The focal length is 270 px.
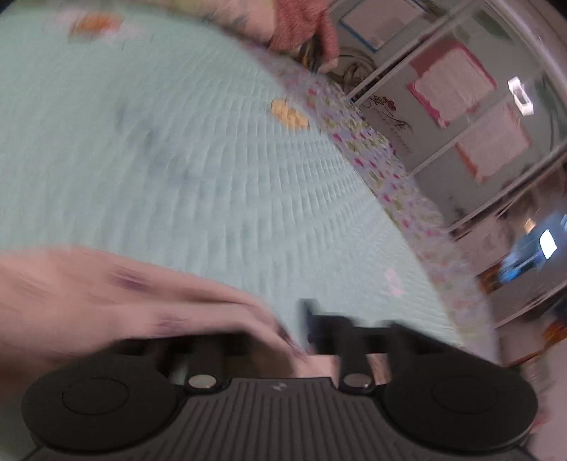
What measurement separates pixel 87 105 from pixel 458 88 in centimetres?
208.4

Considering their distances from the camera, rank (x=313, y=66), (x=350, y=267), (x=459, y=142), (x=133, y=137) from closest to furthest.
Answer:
(x=133, y=137)
(x=350, y=267)
(x=313, y=66)
(x=459, y=142)

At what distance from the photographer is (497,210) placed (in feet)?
4.893

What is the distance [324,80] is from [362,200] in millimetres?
829

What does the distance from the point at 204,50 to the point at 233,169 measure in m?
0.315

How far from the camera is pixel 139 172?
0.560 ft

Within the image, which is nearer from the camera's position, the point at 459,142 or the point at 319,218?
the point at 319,218

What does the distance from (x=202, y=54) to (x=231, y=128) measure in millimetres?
220

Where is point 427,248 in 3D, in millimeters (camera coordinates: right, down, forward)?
(384, 21, 604)

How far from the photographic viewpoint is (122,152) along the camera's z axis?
16.8 cm

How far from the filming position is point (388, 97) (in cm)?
161.2

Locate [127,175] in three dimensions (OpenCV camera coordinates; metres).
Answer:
(-0.109, -0.046, 0.162)

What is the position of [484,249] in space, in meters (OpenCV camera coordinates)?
(1.611, 0.072, 1.598)

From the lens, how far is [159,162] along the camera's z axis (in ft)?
0.619

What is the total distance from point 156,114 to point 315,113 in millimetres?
436

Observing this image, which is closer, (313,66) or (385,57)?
(313,66)

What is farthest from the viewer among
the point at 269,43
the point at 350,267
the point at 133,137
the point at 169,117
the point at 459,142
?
the point at 459,142

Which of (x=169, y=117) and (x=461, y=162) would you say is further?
(x=461, y=162)

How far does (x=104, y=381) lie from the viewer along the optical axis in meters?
0.051

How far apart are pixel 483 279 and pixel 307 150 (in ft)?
12.758

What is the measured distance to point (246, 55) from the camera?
1.645 ft

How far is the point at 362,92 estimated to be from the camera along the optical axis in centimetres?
168.8

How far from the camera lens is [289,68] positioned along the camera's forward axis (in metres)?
0.699
